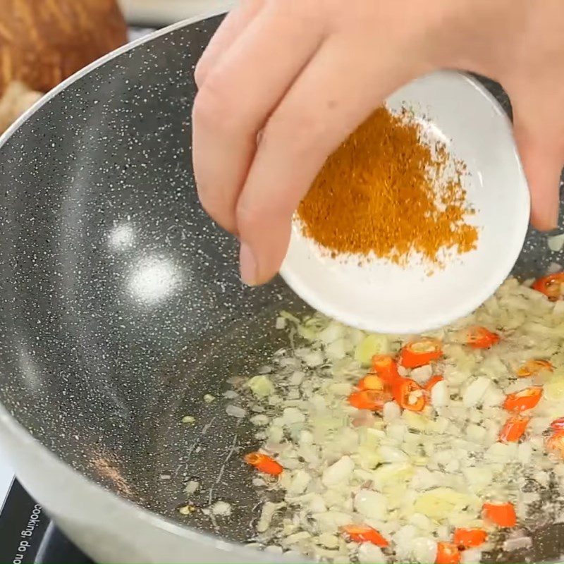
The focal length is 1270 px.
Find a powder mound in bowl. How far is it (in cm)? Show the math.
Pixel: (389, 196)
Edge pixels: (311, 186), (472, 210)
Apparent size = sqrt((472 - 311)^2 + (210 - 186)^2) = 163 px
Actual size: about 5.3 cm
Distance from the camera = focal length * actual size / apparent size = 1270 * 5.3 / 163 = 41.3 cm
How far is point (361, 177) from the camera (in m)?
0.41
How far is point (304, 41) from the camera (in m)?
0.33
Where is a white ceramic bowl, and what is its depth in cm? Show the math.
Pixel: (460, 274)
Edge pixels: (361, 327), (505, 113)
Apparent size = sqrt((505 - 361)^2 + (327 - 113)^2) = 258 px
Actual size: about 8.7 cm
Distance from the camera = focal length * actual size / apparent size = 1270 * 8.7 / 258 = 42.8 cm
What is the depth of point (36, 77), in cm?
50.6
